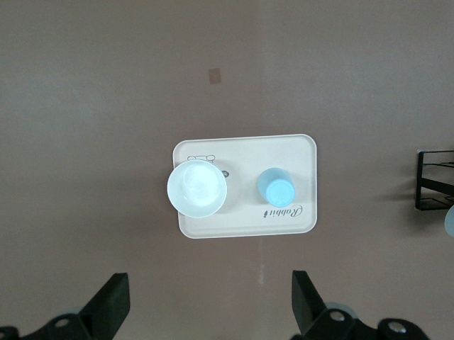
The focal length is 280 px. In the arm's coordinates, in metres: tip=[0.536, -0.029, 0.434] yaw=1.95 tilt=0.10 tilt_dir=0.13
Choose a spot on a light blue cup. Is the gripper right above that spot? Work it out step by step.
Light blue cup: at (274, 184)
Where the gripper would land: (229, 164)
Gap right in the image ≈ 0.087 m
Gap up in the image ≈ -0.026 m
Image right, in the arm's axes = (cos(yaw), sin(yaw)) = (cos(1.95), sin(1.95)) = (-0.370, 0.929)
Image up, in the arm's axes = (-sin(yaw), cos(yaw)) = (-0.929, -0.370)
Move = gap right × image right + gap up × image up = 0.087 × (-0.370, 0.929) + (-0.026) × (-0.929, -0.370) = (-0.008, 0.090) m
New position = tip + move = (0.536, -0.029) + (-0.008, 0.090) = (0.528, 0.061) m
Length of the move = √((-0.008)² + 0.090²) = 0.090 m
Lined up (within 0.02 m)? 0.090 ≥ 0.02, so no
